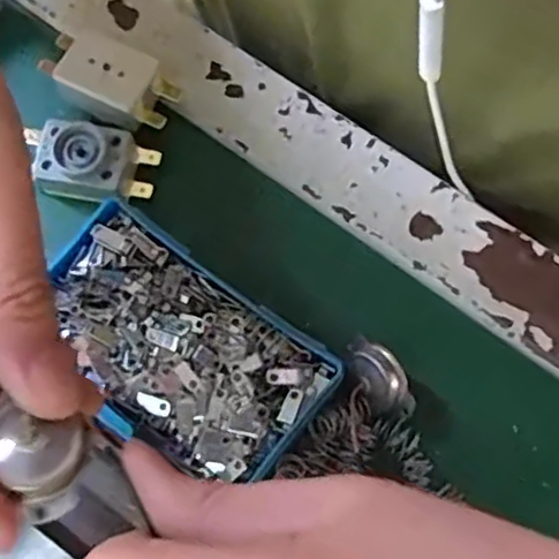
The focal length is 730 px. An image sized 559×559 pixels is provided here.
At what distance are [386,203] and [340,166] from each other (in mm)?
25

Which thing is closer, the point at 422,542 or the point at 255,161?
the point at 422,542

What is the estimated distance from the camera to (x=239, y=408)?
0.876ft

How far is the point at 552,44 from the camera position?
0.270 meters

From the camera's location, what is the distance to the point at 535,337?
0.942 ft

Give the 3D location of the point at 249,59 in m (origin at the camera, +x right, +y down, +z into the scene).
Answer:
(-0.014, -0.096, 0.329)

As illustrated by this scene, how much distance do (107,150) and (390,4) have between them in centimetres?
12.5

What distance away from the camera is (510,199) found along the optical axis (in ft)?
1.128

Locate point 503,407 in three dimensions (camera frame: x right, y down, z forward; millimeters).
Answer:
(87, 50, 287)

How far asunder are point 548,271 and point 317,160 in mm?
102

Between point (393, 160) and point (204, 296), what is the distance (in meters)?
0.099

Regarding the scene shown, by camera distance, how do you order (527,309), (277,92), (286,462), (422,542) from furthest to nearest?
(277,92) > (527,309) > (286,462) > (422,542)

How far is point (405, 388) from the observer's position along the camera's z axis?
266 millimetres

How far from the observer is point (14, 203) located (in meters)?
0.165

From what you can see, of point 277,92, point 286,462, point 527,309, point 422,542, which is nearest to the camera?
point 422,542

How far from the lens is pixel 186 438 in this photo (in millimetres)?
267

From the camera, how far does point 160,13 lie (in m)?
0.339

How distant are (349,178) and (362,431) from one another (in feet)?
0.350

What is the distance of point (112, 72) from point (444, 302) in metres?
0.165

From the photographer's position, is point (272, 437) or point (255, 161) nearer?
point (272, 437)

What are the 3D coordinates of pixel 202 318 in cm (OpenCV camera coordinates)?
(-3.0, 1.5, 27.9)

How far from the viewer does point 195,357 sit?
10.89 inches
